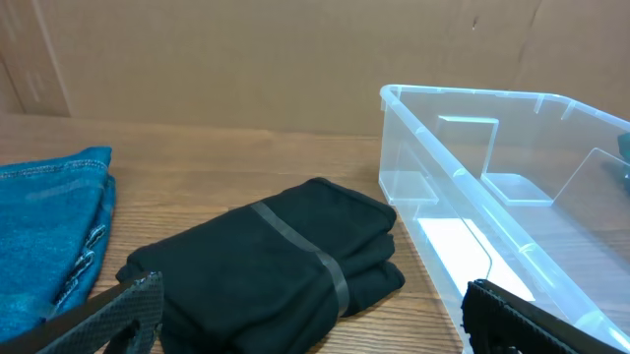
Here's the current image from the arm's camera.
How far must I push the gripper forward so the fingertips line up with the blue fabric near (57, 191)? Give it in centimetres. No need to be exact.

22

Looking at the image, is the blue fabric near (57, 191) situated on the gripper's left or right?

left

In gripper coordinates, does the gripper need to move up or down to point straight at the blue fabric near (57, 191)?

down

